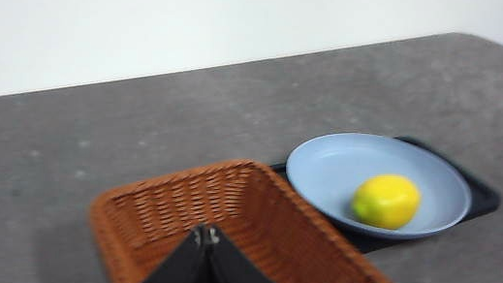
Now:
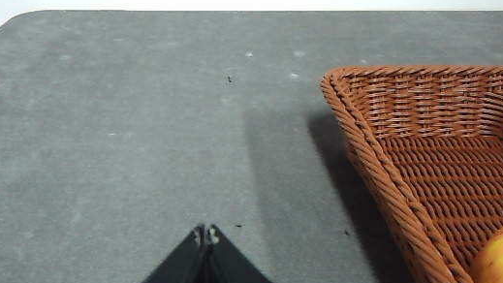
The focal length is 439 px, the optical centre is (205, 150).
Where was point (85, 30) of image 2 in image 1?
out of view
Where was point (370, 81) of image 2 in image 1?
[134, 197]
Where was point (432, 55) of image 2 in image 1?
[198, 126]
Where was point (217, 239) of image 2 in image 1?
on the gripper
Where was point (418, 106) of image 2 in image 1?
[177, 207]
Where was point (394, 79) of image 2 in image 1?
[154, 191]
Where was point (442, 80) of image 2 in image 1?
[191, 183]
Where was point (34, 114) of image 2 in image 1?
out of view
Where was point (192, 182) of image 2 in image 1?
out of view
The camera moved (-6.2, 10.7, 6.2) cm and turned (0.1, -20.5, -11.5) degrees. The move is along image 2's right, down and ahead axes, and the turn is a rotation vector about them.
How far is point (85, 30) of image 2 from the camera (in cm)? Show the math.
Same point in image 1: out of view, so can't triangulate
Estimated depth ≈ 65.4 cm
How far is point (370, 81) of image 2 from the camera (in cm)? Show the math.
Same point in image 1: (134, 197)
Lens distortion: small
With the camera's turn undone = (134, 197) rotated by (-0.1, 20.5, 11.5) degrees = (284, 199)
Shift in y = 199 - 81 = 118 px
Pixels from centre = 199 - 150 = 49 px
Depth = (focal length · move down - pixels from centre · move ahead) / shift = (439 · 10.7 - 49 · 6.2) / 118 = (4697.3 - 303.8) / 118 = 4393.5 / 118 = 37.2 cm
